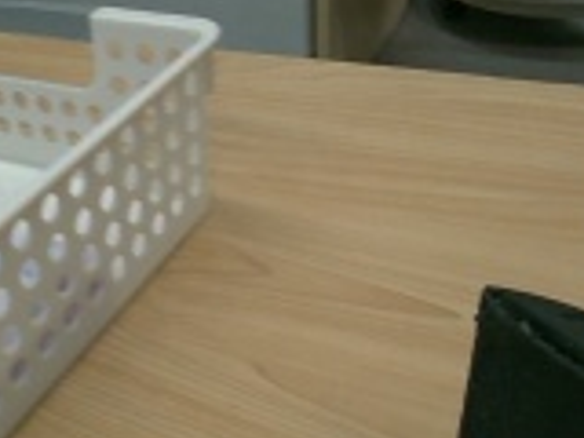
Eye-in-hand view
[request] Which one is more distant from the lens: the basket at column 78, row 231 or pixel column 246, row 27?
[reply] Pixel column 246, row 27
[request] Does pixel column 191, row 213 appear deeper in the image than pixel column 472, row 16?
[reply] No
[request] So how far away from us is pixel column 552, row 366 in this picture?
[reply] 85 mm
